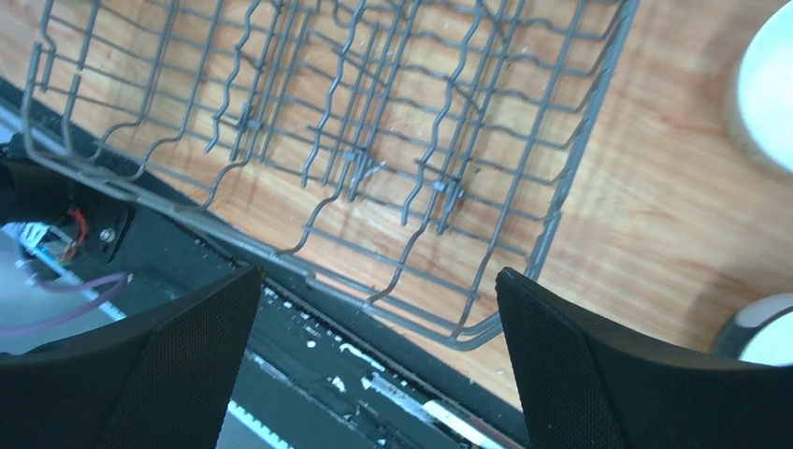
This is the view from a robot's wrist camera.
Q: so is the dish rack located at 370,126 left of the tool tip or what
1. Yes 2. No
A: 1. Yes
Q: How far is the white bowl located at 758,105 in front of your fingers, counting only the direction they point?
1. 119 mm 2. 67 mm 3. 212 mm
A: 1. 119 mm
Q: How much reach is still needed along the approach axis to get level with the dish rack?
1. 117 mm 2. 64 mm 3. 211 mm
A: 3. 211 mm
Q: Left or right of the claw is the white bowl located at 758,105?
1. right 2. left
A: 1. right
